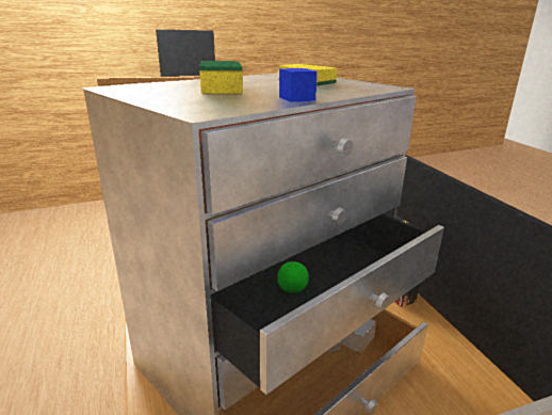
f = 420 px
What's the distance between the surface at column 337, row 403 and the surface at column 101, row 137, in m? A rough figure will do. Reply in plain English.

I'd say 0.58 m.

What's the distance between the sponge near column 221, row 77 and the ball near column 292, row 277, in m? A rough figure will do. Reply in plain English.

I'd say 0.35 m.

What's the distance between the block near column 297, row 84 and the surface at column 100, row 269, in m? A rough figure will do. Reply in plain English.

I'd say 2.28 m.

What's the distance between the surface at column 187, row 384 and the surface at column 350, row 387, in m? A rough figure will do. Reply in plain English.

I'd say 0.28 m.

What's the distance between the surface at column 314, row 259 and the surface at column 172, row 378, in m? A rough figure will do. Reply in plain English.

I'd say 0.35 m.

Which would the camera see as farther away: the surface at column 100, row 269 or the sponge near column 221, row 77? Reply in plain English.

The surface at column 100, row 269, it's more distant.

